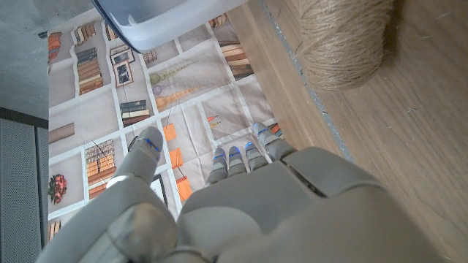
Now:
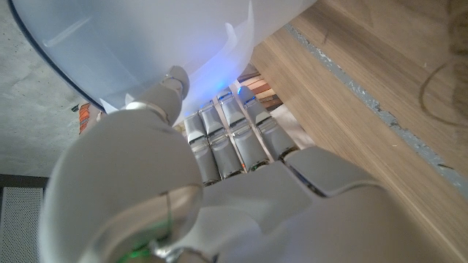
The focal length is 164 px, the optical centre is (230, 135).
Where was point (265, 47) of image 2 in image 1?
[246, 18]
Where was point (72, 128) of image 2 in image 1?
[36, 57]
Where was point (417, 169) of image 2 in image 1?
[315, 118]
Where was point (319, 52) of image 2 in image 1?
[275, 24]
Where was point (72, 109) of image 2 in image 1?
[38, 34]
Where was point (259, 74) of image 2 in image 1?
[239, 42]
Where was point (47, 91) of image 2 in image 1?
[10, 6]
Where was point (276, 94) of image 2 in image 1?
[249, 64]
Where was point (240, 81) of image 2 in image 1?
[221, 45]
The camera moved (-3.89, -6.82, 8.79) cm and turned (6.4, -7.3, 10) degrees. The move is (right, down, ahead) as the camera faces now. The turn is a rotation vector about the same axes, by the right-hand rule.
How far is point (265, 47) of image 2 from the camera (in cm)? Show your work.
In image 1: (246, 18)
Lens distortion: small, but non-square pixels can throw off triangulation
Estimated depth ≈ 43.7 cm
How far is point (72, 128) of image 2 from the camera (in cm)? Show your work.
In image 1: (36, 57)
Lens distortion: small, but non-square pixels can throw off triangulation
Estimated depth ≈ 100.6 cm
